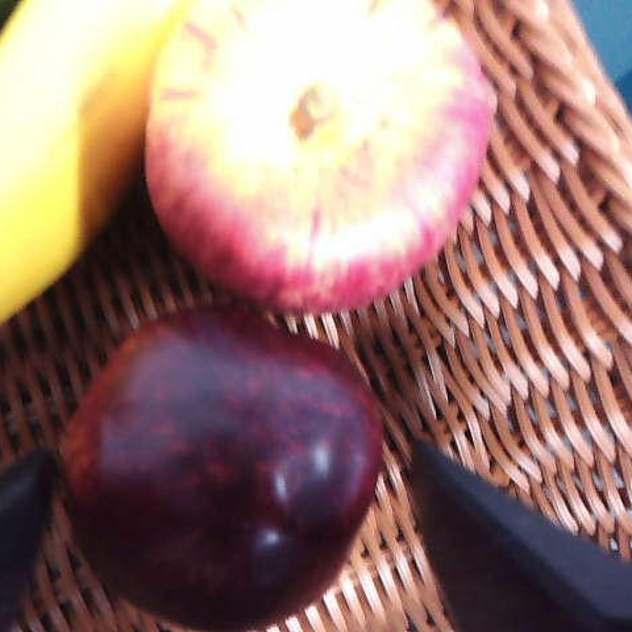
To drag the apple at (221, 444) away from the centre of the photo, which way should it be pulled, left or right?

Left

If the camera had to dodge the apple, which way should it dodge, left or right?

Right

